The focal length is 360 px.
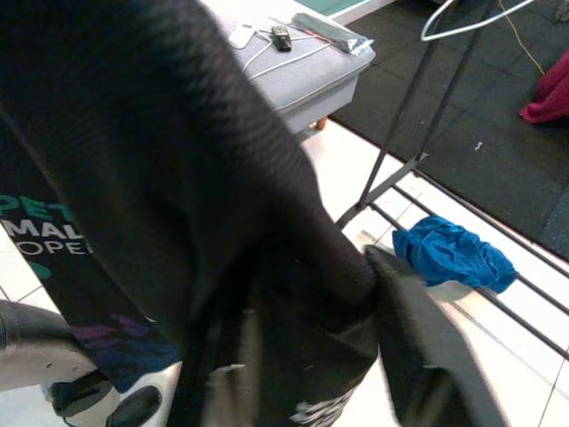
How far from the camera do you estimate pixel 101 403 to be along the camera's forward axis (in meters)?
0.532

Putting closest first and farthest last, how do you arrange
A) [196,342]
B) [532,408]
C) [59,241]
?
[196,342], [59,241], [532,408]

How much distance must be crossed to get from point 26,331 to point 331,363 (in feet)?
1.347

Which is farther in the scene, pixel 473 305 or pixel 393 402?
pixel 473 305

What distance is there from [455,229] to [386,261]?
0.917 metres

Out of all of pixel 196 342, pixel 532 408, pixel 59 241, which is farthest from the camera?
pixel 532 408

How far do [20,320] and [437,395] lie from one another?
454mm

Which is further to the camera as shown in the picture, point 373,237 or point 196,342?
point 373,237

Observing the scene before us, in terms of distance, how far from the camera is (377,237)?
3.401 ft

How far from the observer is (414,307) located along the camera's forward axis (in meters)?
0.077

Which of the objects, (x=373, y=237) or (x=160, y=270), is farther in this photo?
(x=373, y=237)

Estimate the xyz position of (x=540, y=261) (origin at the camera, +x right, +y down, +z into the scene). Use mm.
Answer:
(724, 148, 1018)

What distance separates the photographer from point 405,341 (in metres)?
0.072

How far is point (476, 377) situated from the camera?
64 millimetres

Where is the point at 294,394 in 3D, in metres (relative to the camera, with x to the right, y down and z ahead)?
(0.003, 0.058, 0.112)

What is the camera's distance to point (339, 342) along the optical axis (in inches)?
4.03

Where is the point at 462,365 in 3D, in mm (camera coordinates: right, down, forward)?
(33, 29, 66)

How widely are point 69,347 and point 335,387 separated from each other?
0.434 m

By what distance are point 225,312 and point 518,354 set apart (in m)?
1.029

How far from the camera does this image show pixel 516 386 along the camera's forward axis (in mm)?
825

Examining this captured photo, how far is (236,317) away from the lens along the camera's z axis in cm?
7.2

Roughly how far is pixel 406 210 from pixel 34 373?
97.7 cm

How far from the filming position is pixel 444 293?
928mm
